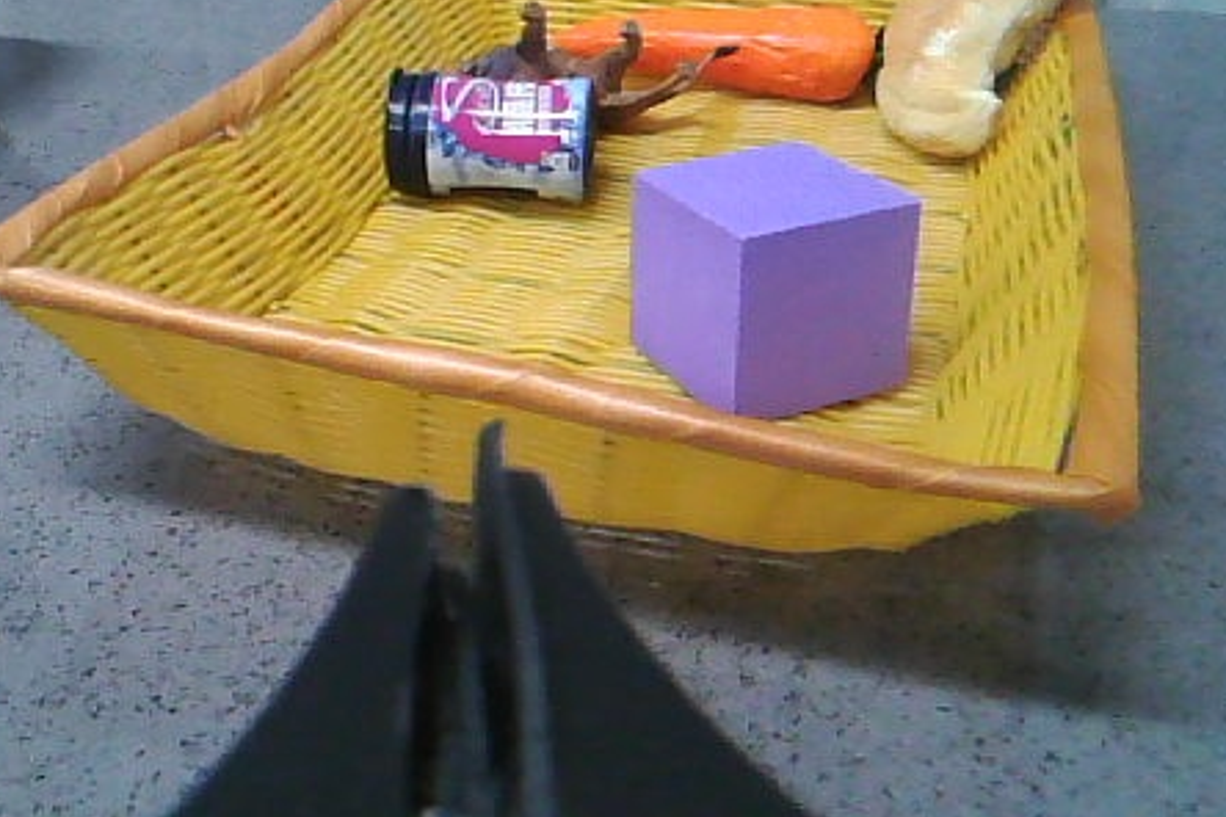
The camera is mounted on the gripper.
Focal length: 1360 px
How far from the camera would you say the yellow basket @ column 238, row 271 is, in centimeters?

45.3 centimeters

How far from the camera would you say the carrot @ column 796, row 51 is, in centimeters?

59.1 centimeters

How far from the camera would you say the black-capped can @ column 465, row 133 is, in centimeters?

50.8 centimeters

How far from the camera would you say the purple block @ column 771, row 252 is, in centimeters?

37.1 centimeters

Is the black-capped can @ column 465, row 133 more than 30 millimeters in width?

yes

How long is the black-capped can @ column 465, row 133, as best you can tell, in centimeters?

7.8 centimeters

